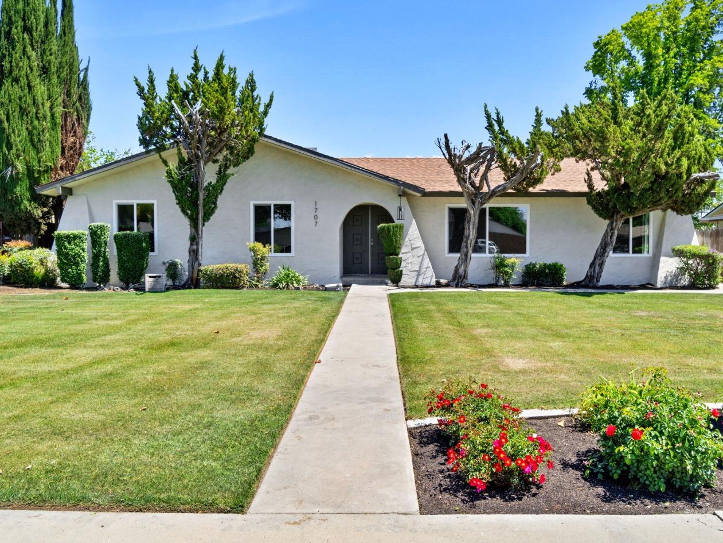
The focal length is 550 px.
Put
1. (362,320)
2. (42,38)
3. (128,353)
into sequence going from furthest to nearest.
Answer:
(42,38) > (362,320) > (128,353)

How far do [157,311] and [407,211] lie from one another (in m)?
8.21

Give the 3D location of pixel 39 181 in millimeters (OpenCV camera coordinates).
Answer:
(-10484, -2923, 18212)

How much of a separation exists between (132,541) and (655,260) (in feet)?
58.0

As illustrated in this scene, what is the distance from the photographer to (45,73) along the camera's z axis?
61.0ft

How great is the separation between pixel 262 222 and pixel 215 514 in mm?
14446

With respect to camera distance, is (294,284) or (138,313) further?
(294,284)

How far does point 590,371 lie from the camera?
6.12m

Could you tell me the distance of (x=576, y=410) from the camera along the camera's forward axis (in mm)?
4728

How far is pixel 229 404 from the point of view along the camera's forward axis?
5057 mm

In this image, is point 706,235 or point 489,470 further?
point 706,235

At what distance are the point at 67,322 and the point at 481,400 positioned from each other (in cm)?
803

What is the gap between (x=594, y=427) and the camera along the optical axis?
12.9ft

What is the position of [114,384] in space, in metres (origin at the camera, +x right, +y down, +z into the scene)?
(-2.56, 1.17, 5.77)

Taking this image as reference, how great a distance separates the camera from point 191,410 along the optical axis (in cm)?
490

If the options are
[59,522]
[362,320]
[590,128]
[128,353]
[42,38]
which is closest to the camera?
[59,522]

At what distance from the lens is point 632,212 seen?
50.4ft

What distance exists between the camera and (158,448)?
13.2 ft

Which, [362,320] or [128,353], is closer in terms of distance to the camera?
[128,353]

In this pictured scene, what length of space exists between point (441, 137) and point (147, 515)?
530 inches

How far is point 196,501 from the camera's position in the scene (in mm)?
3212

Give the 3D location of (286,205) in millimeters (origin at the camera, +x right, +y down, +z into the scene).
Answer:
(-2300, -2035, 16975)

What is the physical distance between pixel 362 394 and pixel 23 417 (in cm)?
296
